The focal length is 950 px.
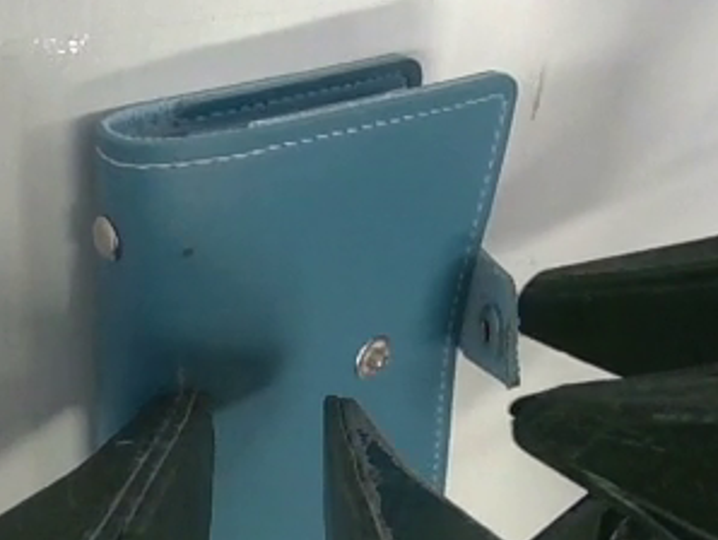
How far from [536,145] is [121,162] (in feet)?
0.432

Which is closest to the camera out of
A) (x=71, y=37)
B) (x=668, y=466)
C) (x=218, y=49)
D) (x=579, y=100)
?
(x=71, y=37)

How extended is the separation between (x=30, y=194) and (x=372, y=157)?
53 millimetres

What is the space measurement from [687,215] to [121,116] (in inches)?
10.08

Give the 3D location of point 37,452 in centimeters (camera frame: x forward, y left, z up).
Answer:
(15.0, 5.3, -3.0)

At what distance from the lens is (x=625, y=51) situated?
0.250m

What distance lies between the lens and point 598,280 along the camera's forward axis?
7.76 inches

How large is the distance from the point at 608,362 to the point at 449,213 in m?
0.061

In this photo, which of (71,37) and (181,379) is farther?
(181,379)

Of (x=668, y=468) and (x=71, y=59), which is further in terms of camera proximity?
(x=668, y=468)

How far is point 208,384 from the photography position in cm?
15.1

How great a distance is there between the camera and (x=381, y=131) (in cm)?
15.1

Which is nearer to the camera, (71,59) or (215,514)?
(71,59)

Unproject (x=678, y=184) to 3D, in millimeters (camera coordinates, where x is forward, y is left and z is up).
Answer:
(322, -105, 28)

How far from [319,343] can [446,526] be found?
75 millimetres

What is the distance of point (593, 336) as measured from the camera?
8.03 inches

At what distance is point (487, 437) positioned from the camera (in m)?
0.290

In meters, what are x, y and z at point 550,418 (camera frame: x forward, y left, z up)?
(0.174, -0.034, -0.027)

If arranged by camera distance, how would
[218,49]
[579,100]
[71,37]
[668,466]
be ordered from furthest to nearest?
[579,100] → [668,466] → [218,49] → [71,37]

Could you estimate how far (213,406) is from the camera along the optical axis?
0.153 metres

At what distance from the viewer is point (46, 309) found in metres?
0.140

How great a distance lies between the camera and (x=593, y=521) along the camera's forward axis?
0.414m

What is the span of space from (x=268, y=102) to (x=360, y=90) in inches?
0.84
